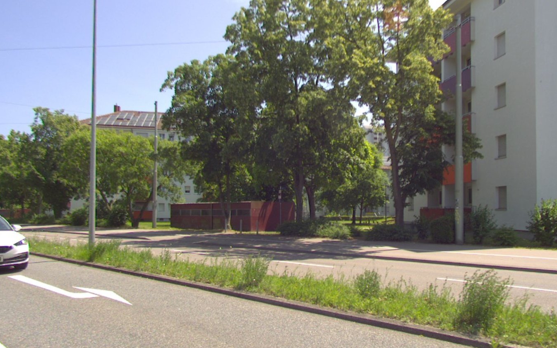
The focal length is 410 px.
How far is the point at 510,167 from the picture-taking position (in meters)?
20.3

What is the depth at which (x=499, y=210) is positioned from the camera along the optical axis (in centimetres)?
2084

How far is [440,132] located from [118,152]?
87.8 ft

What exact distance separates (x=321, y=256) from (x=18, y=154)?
59.5 meters

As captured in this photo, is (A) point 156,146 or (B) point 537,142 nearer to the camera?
(B) point 537,142

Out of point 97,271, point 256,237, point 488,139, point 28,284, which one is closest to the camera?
point 28,284

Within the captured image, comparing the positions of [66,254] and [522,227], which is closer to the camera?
[66,254]

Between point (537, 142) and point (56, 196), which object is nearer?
point (537, 142)

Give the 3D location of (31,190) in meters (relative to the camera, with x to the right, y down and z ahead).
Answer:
(-29.47, 2.06, 52.03)

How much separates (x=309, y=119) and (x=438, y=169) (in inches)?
271

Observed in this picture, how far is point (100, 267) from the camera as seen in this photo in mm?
10688

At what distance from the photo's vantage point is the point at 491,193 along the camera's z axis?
21655mm

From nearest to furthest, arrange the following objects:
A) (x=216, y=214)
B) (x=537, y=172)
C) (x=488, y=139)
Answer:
(x=537, y=172)
(x=488, y=139)
(x=216, y=214)

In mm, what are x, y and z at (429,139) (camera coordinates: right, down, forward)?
(7046, -1560, 18862)

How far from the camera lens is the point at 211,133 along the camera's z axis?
3143cm

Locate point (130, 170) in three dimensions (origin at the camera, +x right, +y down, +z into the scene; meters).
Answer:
(-12.45, -0.21, 36.27)

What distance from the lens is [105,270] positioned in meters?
10.4

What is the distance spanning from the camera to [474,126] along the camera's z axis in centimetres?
2317

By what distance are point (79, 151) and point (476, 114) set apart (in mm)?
32827

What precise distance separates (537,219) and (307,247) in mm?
10899

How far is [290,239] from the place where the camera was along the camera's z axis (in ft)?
74.3

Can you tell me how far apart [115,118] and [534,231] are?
66704 millimetres

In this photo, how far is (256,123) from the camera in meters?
24.5
